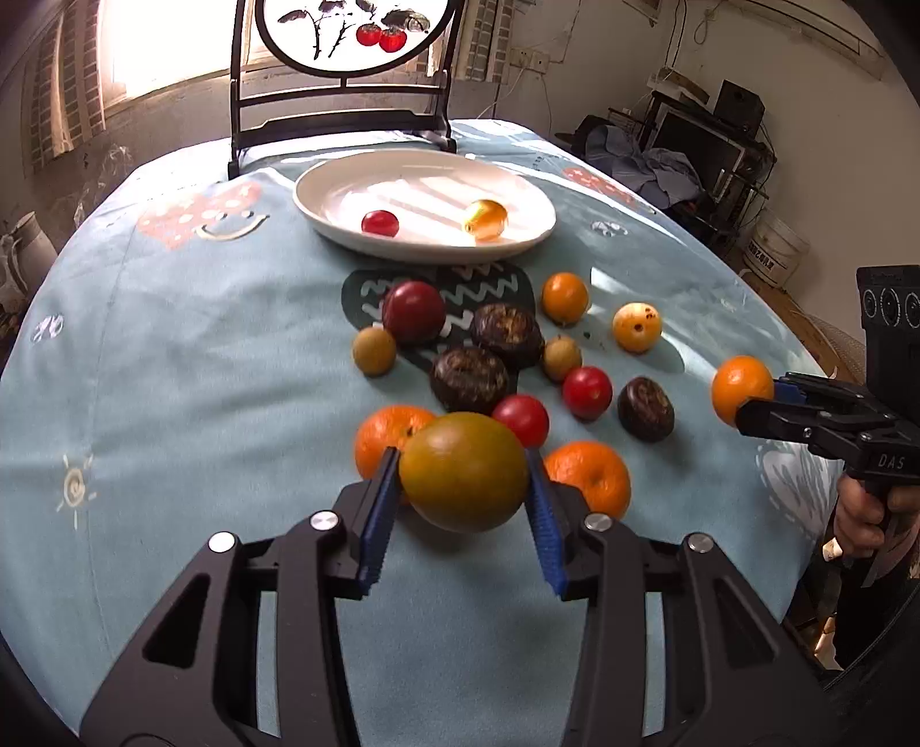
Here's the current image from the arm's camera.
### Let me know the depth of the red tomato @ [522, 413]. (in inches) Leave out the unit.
6.6

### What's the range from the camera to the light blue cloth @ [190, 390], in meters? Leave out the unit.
0.162

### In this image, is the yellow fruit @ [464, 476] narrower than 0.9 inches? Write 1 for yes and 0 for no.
0

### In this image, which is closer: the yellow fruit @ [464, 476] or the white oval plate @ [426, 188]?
yellow fruit

